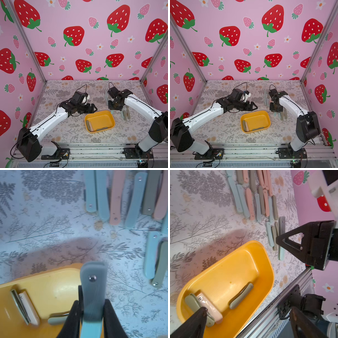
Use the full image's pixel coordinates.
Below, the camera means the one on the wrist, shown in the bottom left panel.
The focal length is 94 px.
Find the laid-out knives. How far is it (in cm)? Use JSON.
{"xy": [165, 260], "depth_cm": 19.7}
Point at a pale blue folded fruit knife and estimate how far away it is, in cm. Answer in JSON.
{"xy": [93, 274], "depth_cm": 7.3}
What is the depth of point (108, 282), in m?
0.222
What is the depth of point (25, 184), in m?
0.196
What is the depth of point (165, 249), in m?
0.193
